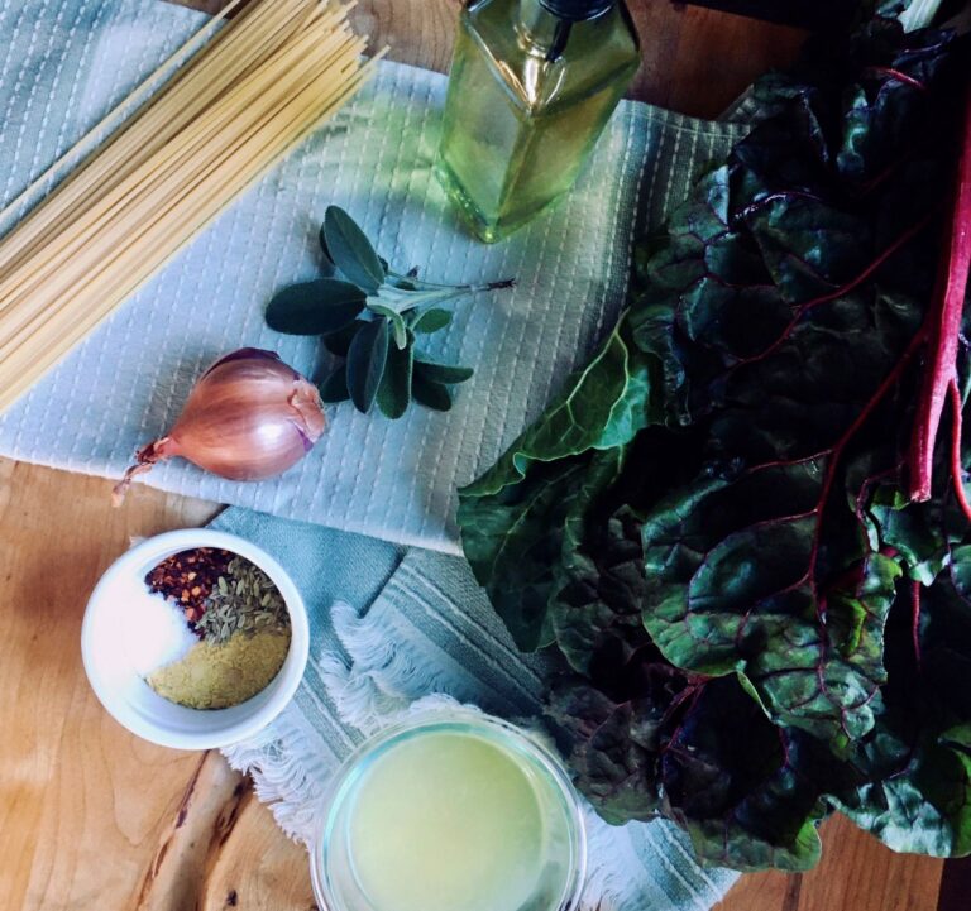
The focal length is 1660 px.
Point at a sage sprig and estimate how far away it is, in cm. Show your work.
Position in the image: (373, 322)
Endpoints: (320, 229), (446, 408)
Size in the image = √((446 − 320)² + (408 − 229)²) = 219 px
Actual size ≈ 7.7 cm
Distance from the camera = focal length × actual size ÷ size in the image = 1660 × 7.7 ÷ 219 = 58.4 cm
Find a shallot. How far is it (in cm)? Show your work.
Position in the image: (240, 421)
Endpoints: (114, 492), (316, 388)
Size in the image = √((316 − 114)² + (492 − 388)²) = 227 px
Actual size ≈ 7.9 cm
Distance from the camera = focal length × actual size ÷ size in the image = 1660 × 7.9 ÷ 227 = 57.8 cm
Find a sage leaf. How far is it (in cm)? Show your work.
Position in the image: (315, 307)
Endpoints: (267, 316), (364, 297)
Size in the image = √((364 − 267)² + (316 − 297)²) = 99 px
Actual size ≈ 3.5 cm
Distance from the camera = focal length × actual size ÷ size in the image = 1660 × 3.5 ÷ 99 = 58.7 cm
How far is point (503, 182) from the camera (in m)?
0.58
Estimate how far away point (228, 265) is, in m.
0.60
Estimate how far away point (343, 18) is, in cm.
59.8
